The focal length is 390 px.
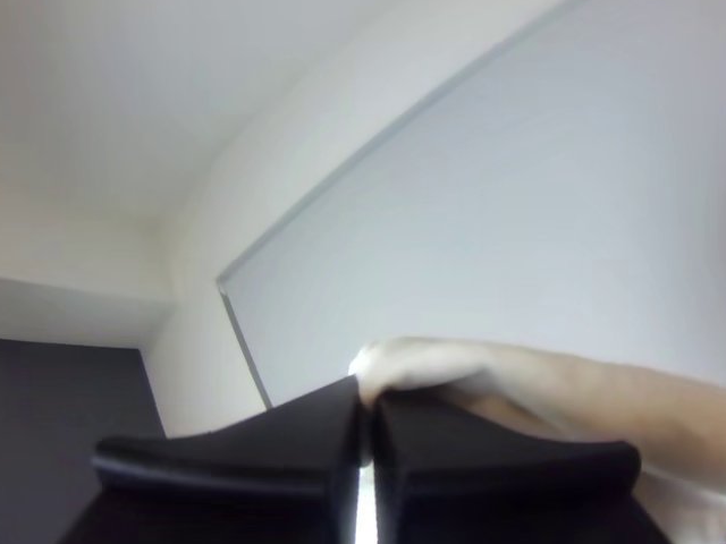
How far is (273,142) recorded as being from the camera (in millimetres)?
1149

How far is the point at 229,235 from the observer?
3.912ft

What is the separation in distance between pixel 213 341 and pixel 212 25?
0.964m

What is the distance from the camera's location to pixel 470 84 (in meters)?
0.882

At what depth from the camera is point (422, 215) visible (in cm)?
90.2

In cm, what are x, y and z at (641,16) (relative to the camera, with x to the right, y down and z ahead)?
(72.9, -68.3, 66.3)

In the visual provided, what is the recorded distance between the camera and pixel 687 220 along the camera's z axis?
599 mm

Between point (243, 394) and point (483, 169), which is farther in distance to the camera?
point (243, 394)

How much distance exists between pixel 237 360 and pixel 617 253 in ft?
3.444

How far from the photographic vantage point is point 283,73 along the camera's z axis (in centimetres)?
110.8

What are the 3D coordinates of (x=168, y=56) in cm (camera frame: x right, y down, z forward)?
(-54.9, -61.5, 88.6)

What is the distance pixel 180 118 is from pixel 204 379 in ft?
2.796

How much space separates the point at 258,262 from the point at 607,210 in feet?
3.066

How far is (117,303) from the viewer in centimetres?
116.7

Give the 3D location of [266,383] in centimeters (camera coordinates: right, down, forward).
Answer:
(-27.7, 31.7, 106.0)

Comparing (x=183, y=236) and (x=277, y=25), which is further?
(x=183, y=236)

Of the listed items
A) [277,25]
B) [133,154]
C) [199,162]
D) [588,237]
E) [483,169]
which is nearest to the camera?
[588,237]

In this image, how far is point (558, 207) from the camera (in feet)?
2.458

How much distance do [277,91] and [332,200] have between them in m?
0.461

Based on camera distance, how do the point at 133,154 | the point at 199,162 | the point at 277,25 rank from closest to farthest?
the point at 277,25 → the point at 133,154 → the point at 199,162

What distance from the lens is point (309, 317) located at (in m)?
1.018

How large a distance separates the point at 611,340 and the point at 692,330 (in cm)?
18.5

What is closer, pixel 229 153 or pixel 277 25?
pixel 277 25
